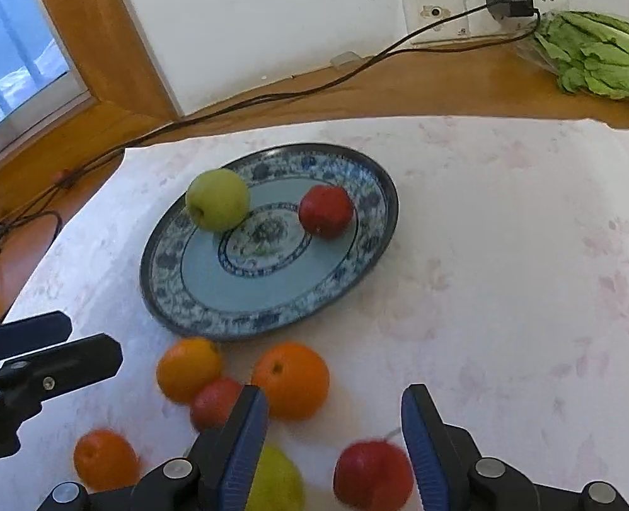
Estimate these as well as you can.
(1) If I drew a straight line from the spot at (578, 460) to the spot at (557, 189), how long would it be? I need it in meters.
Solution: 0.176
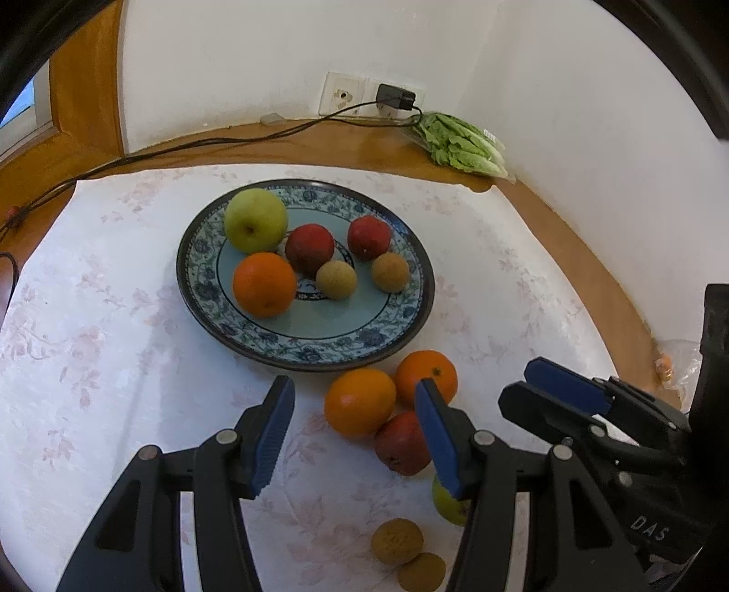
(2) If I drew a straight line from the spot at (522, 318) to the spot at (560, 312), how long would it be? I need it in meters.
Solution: 0.076
